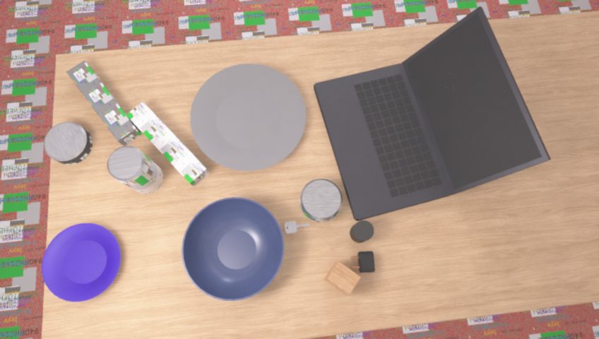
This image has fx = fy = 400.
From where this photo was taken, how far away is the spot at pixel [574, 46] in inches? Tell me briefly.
37.1 inches or so.
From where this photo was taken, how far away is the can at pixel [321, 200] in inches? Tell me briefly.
31.0 inches or so.
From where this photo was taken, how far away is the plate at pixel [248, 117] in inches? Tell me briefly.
34.0 inches or so.
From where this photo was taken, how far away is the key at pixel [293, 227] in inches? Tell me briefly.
31.6 inches or so.
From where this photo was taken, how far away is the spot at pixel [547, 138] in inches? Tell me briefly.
34.5 inches or so.
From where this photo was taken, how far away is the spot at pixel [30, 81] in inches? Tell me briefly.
63.1 inches or so.
